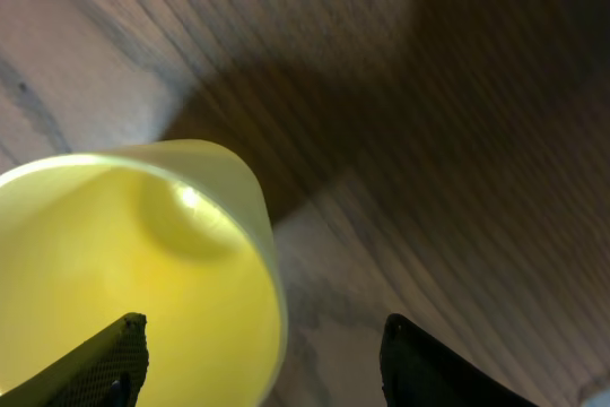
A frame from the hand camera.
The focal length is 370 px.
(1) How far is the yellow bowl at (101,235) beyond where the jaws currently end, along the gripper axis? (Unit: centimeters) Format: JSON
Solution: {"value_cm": 5}
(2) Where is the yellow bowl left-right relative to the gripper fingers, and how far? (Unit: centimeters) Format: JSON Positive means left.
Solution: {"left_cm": 6}
